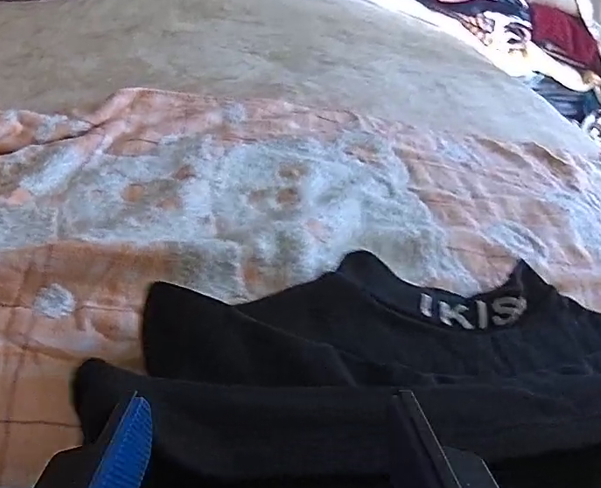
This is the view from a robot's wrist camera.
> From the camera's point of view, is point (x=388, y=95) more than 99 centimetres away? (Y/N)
N
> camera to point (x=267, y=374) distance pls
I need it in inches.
~8.7 inches
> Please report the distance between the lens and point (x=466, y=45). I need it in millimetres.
~1158 millimetres
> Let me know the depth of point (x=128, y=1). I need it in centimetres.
~85.5 centimetres
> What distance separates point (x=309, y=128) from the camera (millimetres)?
~521 millimetres
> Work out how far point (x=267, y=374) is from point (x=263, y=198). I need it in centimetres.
~19.2 centimetres
